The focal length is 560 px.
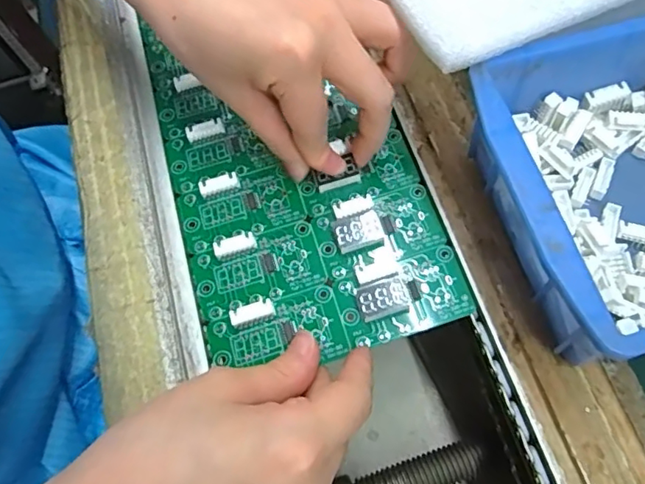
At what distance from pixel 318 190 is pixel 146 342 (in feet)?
0.37

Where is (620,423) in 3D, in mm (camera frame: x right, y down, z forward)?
(123, 75, 228)

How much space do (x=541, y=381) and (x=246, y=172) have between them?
0.599ft

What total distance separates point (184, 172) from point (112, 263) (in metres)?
0.06

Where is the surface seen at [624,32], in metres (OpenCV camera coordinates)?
(0.131, -0.091, 0.236)

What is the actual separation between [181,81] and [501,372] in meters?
0.24

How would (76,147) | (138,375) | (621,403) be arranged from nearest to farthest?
(621,403) < (138,375) < (76,147)

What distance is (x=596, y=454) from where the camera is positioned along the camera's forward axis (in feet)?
0.74

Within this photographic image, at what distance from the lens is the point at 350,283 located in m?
0.28

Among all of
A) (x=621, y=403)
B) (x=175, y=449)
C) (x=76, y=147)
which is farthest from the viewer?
(x=76, y=147)

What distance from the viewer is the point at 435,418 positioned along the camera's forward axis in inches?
13.76

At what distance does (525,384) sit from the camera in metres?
0.24

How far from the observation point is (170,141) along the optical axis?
1.062 feet

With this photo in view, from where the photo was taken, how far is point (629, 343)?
18.1 centimetres

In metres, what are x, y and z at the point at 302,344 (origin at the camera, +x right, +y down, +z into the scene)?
(-0.009, 0.046, 0.258)

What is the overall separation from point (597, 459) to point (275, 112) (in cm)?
20.6

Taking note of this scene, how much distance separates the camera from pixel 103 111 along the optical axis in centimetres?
32.2

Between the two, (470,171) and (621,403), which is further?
(470,171)

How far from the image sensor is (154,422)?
207 millimetres

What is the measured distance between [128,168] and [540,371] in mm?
229

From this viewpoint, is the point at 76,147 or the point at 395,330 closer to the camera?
the point at 395,330

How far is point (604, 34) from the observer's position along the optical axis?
0.23 m

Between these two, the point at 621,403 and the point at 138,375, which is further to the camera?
the point at 138,375
